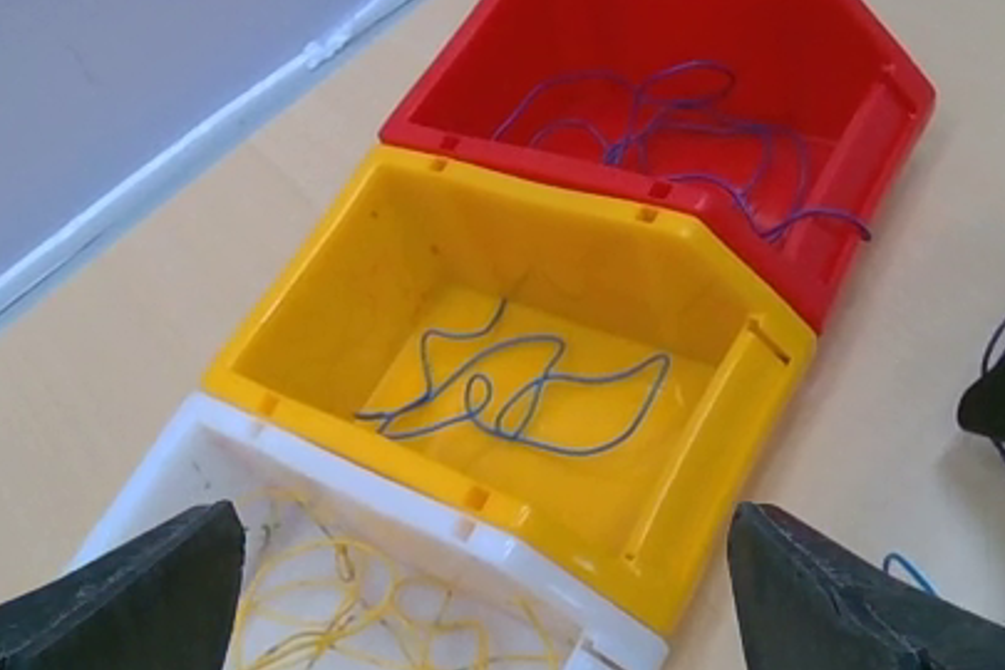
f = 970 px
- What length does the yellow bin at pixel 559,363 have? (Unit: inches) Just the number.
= 7.0
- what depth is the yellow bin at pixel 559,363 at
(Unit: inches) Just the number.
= 15.5
